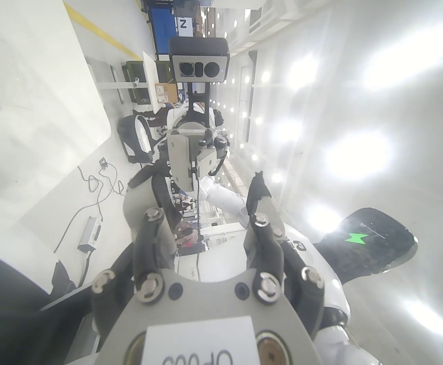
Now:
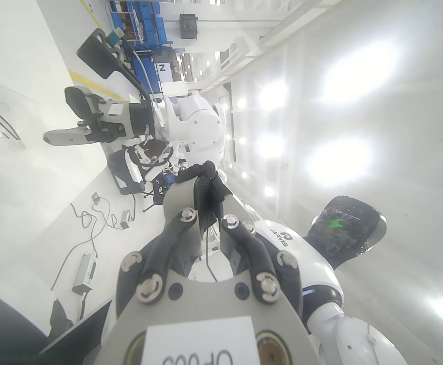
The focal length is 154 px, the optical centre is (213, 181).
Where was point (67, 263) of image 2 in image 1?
[73, 224]
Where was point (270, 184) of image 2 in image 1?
[279, 170]
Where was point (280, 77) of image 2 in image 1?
[316, 49]
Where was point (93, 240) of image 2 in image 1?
[99, 204]
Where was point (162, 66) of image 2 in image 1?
[183, 22]
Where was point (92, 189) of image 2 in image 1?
[100, 154]
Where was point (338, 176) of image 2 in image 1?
[354, 173]
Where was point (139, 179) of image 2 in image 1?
[148, 150]
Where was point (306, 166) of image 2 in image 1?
[321, 158]
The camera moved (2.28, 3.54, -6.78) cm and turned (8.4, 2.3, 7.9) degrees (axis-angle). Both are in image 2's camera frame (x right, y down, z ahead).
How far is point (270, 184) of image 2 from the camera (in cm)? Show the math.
Match in image 1: (279, 170)
Lens distortion: small
Corrected for the turn = (279, 170) rotated by (-8.4, -2.3, -7.9) degrees = (271, 184)
Parallax in x = 271 - 270 = 1 px, too small to triangulate
Estimated depth ≈ 556.6 cm
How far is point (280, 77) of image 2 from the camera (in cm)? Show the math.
Match in image 1: (316, 49)
Lens distortion: small
Corrected for the turn = (316, 49) rotated by (-8.4, -2.3, -7.9) degrees = (282, 76)
Parallax in x = 282 - 280 = 2 px, too small to triangulate
Estimated depth ≈ 450.1 cm
